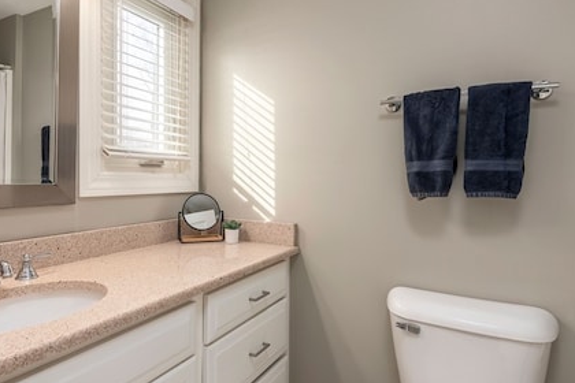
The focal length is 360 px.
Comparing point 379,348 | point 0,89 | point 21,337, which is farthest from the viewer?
point 379,348

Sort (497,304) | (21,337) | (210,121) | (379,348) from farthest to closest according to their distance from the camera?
(210,121) → (379,348) → (497,304) → (21,337)

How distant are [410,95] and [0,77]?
140 cm

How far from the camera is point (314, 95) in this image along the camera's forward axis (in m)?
1.58

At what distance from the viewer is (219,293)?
117 cm

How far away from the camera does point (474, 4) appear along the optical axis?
131cm

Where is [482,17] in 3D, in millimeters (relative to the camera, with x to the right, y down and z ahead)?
(686, -623, 1303)

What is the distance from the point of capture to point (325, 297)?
1.61 meters

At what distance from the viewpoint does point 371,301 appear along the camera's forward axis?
152 cm

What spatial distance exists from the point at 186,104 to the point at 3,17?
830 millimetres

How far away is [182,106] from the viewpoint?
5.73ft

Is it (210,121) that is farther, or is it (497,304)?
(210,121)

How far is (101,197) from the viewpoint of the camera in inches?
54.2

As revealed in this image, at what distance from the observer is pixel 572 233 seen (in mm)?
1230

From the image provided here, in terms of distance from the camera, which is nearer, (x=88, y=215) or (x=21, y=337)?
(x=21, y=337)

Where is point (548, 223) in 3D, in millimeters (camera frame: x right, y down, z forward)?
(844, 101, 1254)

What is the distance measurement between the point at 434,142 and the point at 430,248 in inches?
15.8

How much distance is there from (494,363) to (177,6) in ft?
6.20

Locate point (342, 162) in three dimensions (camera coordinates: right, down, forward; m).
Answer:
(0.23, -0.13, 1.53)

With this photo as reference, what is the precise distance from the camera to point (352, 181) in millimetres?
1524

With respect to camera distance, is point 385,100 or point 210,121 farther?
point 210,121

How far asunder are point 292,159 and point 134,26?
0.91 metres

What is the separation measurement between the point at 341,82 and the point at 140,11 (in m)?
0.95
